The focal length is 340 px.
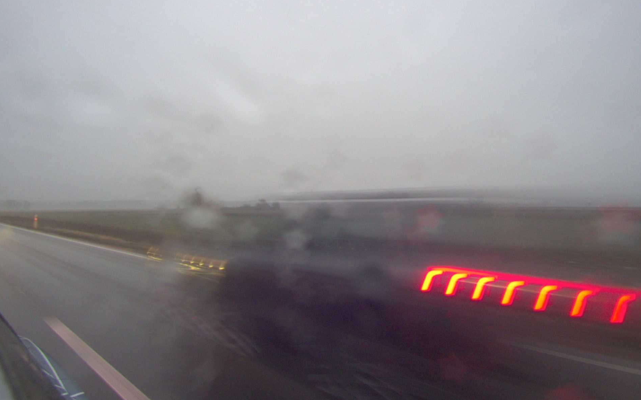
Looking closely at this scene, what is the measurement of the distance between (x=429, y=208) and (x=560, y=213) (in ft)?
2.23

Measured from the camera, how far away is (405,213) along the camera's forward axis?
7.27 ft

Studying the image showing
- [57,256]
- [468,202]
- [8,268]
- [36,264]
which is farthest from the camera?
[57,256]

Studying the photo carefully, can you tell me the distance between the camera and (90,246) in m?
14.0

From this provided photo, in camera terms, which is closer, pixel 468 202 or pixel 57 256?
pixel 468 202

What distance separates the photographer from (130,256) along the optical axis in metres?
10.9

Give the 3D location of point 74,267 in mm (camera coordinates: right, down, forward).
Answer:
(-6262, 1679, 8484)

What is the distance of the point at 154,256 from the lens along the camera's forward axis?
11744 mm

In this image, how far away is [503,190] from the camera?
6.55 feet

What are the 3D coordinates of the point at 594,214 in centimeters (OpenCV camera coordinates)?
(137, 7, 169)

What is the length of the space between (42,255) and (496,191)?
13575 millimetres

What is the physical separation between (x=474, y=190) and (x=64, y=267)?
9885 mm

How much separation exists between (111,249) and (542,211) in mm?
15096

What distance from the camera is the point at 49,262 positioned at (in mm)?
9366

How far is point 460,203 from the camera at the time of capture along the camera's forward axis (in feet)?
8.00

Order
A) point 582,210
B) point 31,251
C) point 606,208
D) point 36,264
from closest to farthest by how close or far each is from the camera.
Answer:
point 606,208 → point 582,210 → point 36,264 → point 31,251

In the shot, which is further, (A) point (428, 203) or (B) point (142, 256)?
(B) point (142, 256)

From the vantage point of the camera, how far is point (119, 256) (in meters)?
10.8

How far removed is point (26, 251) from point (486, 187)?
15.2 meters

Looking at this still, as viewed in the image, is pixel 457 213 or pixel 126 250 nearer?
pixel 457 213

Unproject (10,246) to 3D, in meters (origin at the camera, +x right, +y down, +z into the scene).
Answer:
(-12.76, 1.86, 13.69)

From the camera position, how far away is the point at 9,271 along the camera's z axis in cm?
781

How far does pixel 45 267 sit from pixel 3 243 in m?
9.19
